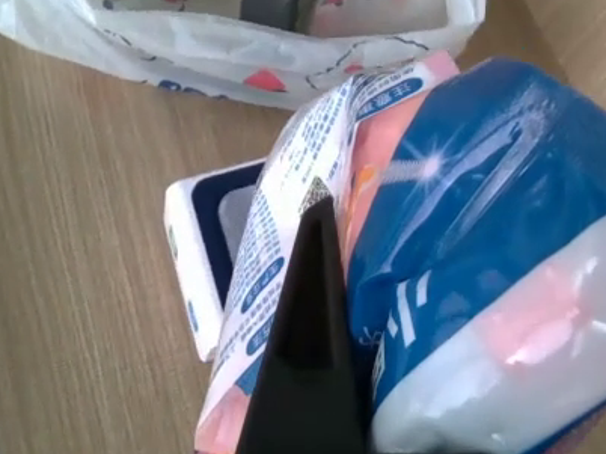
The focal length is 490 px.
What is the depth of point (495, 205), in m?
0.07
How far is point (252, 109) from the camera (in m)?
0.34
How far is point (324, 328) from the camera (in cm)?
8.6
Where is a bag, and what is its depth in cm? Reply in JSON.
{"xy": [151, 29], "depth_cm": 26.3}
